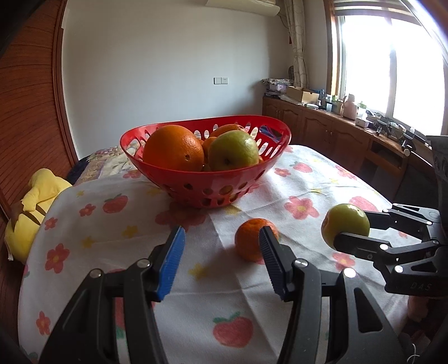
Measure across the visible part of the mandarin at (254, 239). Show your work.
Physical size ≈ 4.7 cm
Opposite edges: (243, 259), (266, 219)
Size in pixels = sqrt((266 - 243)^2 + (259 - 219)^2) = 46 px
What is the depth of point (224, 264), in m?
0.170
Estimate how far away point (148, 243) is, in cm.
18.9
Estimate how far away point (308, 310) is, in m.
0.046
